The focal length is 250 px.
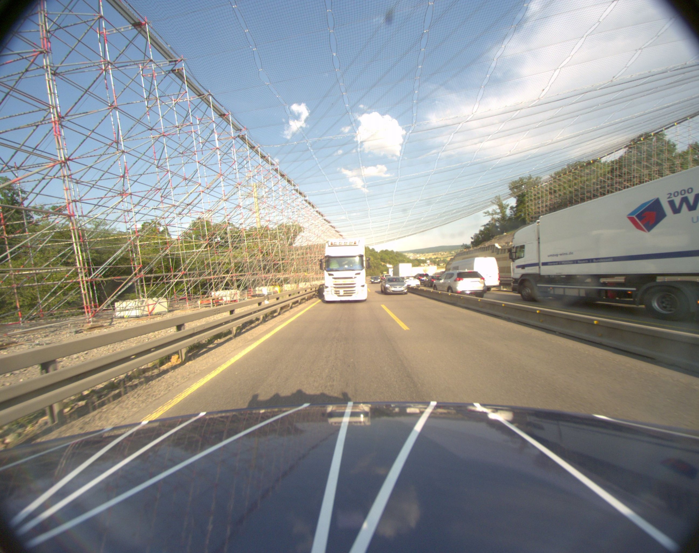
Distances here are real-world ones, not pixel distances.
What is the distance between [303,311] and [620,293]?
38.6ft

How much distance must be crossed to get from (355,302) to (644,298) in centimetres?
1157

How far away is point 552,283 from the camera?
11683 millimetres

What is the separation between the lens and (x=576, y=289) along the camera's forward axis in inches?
373

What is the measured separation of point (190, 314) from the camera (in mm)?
13672

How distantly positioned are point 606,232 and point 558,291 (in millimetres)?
2974

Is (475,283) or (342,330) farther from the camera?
(475,283)

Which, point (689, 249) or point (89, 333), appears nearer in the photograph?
point (689, 249)

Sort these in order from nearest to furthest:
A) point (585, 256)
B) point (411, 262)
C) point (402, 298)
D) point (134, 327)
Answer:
1. point (585, 256)
2. point (134, 327)
3. point (402, 298)
4. point (411, 262)

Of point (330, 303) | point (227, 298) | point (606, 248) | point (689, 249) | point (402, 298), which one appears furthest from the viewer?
point (227, 298)

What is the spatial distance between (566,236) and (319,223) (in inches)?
1919

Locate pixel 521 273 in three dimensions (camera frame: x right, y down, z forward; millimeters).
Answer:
(8698, -266, 12532)

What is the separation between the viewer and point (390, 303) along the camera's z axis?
14007 millimetres

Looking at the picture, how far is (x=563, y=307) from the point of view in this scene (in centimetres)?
1067

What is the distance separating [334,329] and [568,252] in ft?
31.8

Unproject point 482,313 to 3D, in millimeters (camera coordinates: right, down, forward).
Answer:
(4865, 1268, 9094)

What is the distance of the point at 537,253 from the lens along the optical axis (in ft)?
37.5

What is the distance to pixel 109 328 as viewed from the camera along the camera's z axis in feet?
35.2

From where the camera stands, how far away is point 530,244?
472 inches

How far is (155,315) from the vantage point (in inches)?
522

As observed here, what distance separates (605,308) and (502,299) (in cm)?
475

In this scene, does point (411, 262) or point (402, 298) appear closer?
point (402, 298)

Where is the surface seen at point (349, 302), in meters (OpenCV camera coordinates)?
(-0.11, 1.45, 15.61)
